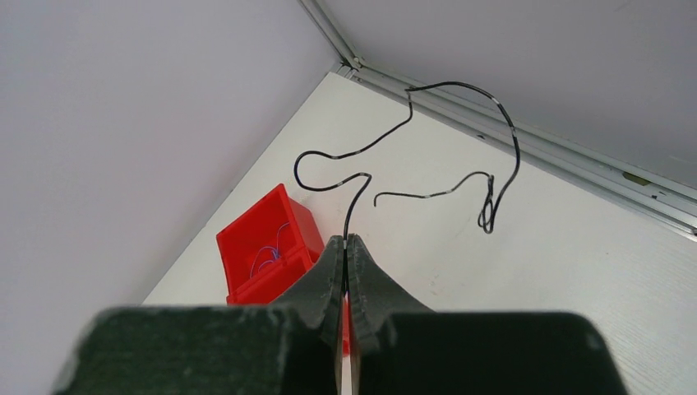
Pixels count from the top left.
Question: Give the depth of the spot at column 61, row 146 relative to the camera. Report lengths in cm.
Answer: 53.9 cm

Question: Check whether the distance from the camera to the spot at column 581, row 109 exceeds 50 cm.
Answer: no

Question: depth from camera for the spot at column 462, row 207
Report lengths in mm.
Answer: 448 mm

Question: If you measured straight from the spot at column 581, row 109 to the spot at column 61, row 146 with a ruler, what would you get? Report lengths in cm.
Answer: 71.2 cm

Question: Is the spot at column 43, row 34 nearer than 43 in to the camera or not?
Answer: yes

